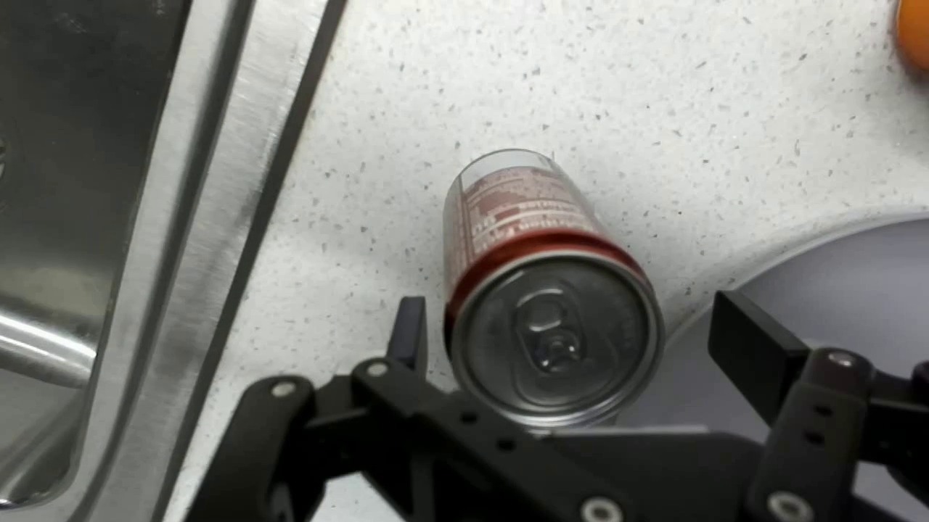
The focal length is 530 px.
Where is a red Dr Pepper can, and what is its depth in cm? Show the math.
Pixel: (553, 316)
Edges: (446, 290), (651, 289)
Span in pixels = sqrt((651 - 446)**2 + (290 - 289)**2) = 205 px
True span ~ 5.0 cm
Distance from the camera = focal length * true span / span in pixels = 530 * 5.0 / 205 = 12.9 cm
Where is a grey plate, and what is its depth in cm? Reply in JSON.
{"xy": [843, 288], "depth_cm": 24.8}
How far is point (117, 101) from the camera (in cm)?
32.5
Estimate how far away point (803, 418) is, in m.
0.087
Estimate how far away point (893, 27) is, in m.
0.204
